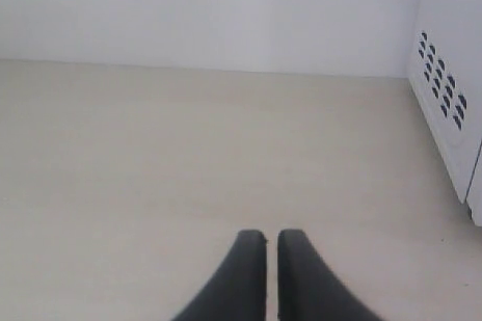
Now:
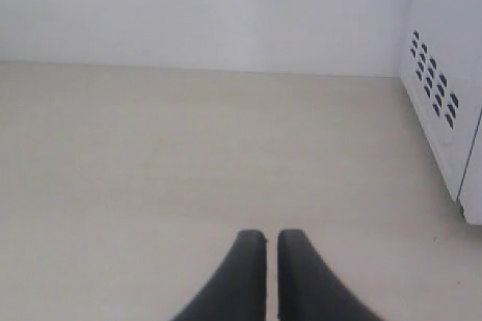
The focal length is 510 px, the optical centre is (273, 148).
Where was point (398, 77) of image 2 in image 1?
[406, 78]
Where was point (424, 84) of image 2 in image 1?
[432, 85]
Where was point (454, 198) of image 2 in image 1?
[462, 200]
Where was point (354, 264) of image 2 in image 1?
[362, 265]
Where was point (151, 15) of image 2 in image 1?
[159, 16]
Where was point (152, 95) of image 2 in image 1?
[160, 95]
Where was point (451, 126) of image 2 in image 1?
[459, 127]
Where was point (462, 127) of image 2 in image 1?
[471, 128]
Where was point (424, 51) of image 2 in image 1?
[432, 52]
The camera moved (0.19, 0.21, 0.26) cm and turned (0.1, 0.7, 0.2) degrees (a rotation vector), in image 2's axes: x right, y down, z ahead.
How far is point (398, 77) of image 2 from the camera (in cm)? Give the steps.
In image 1: (406, 78)
Lens distortion: small
Corrected for the turn = (406, 78) rotated by (-0.1, -0.7, -0.2) degrees = (399, 79)
Parallax in y = 79 − 77 = 2 px, too small to triangulate
Depth by eye ≈ 68.7 cm
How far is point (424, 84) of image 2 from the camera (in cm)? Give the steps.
In image 1: (432, 85)
Lens distortion: small
Corrected for the turn = (432, 85) rotated by (-0.1, -0.7, -0.2) degrees = (425, 86)
Parallax in y = 86 − 84 = 2 px, too small to triangulate
Depth by eye ≈ 53.7 cm
